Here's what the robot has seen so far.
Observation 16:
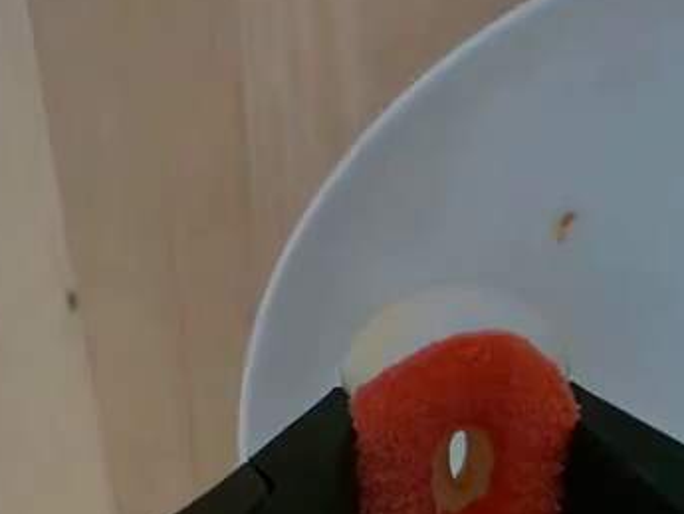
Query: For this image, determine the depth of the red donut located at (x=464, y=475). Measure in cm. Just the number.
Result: 8.8
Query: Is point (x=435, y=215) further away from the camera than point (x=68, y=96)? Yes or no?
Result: No
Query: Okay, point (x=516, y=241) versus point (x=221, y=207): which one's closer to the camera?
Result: point (x=516, y=241)
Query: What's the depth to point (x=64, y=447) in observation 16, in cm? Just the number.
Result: 17.5
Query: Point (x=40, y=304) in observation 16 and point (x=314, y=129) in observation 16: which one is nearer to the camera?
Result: point (x=314, y=129) in observation 16
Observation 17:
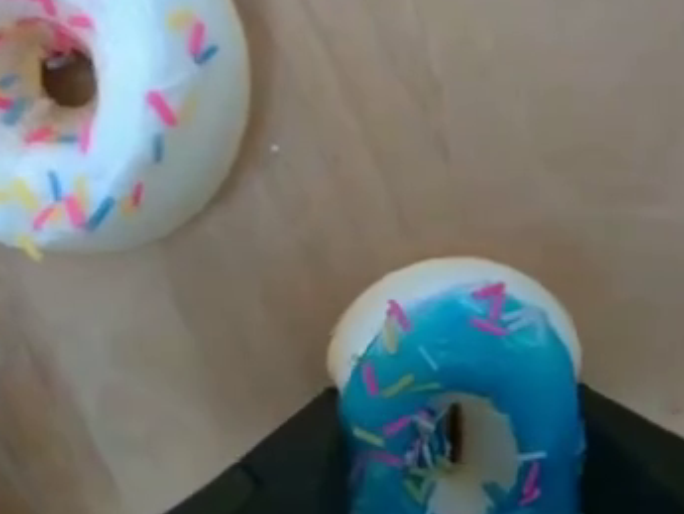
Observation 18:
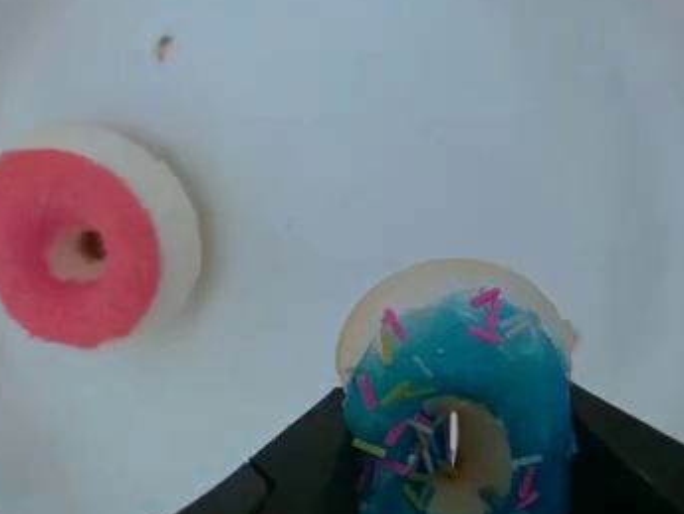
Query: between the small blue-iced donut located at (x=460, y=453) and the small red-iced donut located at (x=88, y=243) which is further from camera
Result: small red-iced donut
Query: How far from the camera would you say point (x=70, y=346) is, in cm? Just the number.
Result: 15.5
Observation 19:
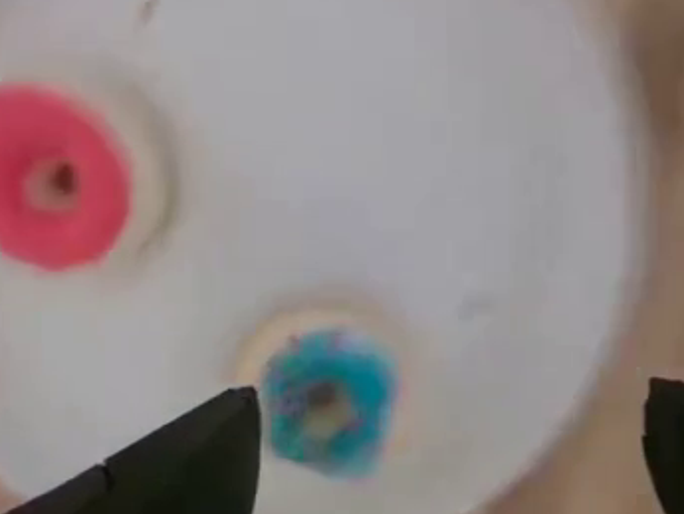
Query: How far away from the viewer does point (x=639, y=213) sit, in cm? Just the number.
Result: 18.2
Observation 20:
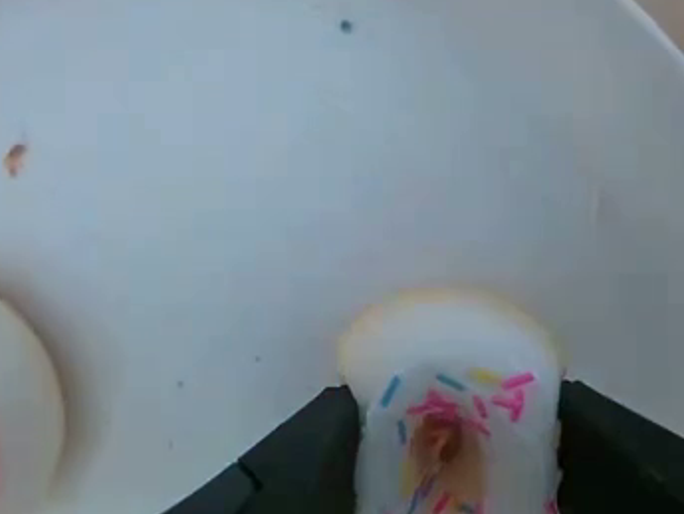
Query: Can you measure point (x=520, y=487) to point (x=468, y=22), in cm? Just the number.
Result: 7.2
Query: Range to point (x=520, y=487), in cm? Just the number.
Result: 9.5
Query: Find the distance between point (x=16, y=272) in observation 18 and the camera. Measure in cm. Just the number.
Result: 14.5
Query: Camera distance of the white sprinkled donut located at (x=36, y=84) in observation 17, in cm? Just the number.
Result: 9.2
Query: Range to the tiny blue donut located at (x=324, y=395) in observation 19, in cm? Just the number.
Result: 17.1
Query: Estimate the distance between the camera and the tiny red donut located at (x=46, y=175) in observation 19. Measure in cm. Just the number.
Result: 15.9
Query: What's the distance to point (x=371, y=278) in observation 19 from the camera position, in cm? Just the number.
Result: 17.5
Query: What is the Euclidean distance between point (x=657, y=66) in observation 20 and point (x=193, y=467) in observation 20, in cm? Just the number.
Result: 10.3
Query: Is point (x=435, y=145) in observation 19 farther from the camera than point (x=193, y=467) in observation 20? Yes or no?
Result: Yes
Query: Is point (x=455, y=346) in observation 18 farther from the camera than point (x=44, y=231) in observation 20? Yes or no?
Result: No
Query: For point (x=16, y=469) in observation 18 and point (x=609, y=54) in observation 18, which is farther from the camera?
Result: point (x=16, y=469) in observation 18
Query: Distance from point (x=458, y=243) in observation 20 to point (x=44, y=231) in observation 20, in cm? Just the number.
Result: 7.3
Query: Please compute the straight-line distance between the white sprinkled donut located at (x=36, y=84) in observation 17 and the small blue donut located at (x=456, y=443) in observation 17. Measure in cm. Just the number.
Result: 7.7
